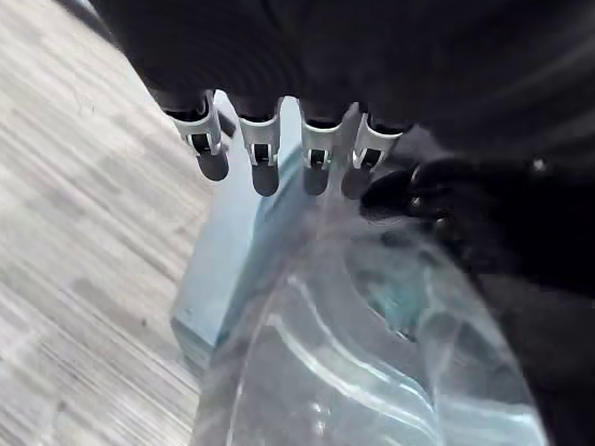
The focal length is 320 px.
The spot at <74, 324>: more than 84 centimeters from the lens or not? no
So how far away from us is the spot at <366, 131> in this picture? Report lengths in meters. about 0.137 meters
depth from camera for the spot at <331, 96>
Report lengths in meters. about 0.086 meters
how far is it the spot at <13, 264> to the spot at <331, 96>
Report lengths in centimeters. about 76.6 centimeters
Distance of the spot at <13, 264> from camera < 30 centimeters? no
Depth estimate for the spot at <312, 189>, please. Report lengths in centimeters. about 18.9 centimeters
